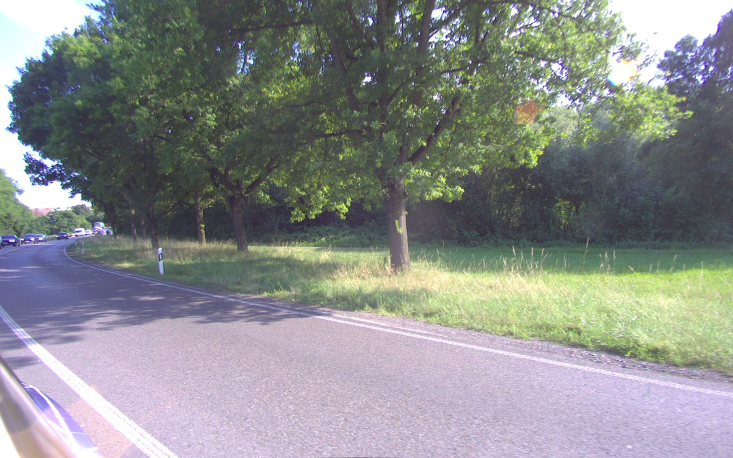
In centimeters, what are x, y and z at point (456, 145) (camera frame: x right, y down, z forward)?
(376, -317, 1506)

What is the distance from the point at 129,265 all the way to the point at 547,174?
2576 centimetres

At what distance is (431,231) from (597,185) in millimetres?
12005

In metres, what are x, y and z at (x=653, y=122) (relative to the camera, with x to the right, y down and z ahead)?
(6.16, -2.16, 8.03)

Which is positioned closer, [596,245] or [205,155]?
[205,155]

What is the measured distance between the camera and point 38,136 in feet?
66.7

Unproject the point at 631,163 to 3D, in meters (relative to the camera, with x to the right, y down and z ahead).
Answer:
(20.32, -4.69, 28.63)

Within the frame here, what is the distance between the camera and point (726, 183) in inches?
951

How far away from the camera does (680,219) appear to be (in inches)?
932

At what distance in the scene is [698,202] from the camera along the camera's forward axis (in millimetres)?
23895

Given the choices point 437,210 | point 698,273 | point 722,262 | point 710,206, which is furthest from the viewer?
point 437,210

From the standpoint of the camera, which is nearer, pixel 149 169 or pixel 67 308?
pixel 67 308

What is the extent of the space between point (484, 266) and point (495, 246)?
926 cm

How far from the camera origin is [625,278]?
14.3 m

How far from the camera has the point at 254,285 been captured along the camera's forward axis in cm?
1099

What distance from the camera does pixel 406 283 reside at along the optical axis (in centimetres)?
1070

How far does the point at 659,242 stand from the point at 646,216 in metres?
1.94

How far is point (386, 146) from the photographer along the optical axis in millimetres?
10018

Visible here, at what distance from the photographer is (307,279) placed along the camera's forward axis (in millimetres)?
11818

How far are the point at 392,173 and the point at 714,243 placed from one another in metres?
23.3

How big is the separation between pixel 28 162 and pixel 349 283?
2496 cm

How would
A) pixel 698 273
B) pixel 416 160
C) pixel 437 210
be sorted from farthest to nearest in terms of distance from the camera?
1. pixel 437 210
2. pixel 698 273
3. pixel 416 160

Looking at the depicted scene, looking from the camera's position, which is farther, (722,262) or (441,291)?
(722,262)
